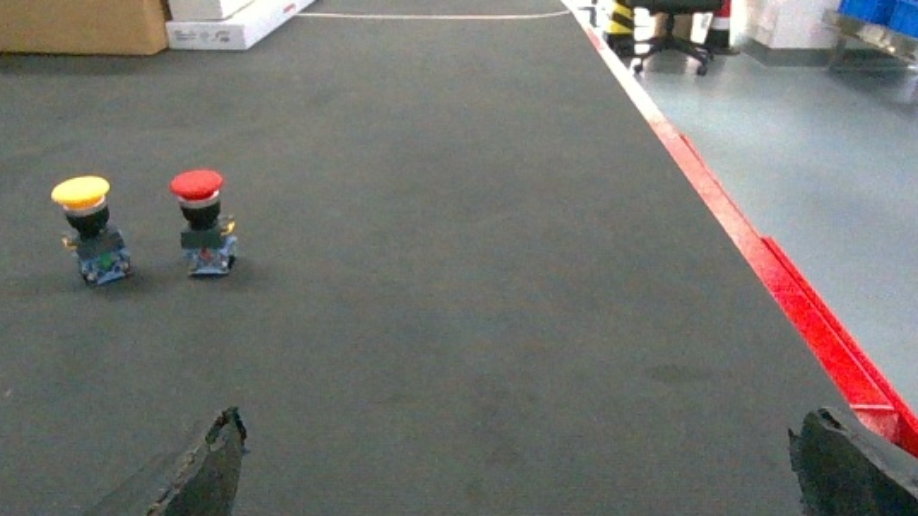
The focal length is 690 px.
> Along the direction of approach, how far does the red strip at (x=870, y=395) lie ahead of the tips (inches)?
10.5 in.
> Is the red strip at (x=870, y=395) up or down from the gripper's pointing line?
Down.
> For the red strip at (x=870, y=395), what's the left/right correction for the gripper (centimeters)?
25.5 cm right.
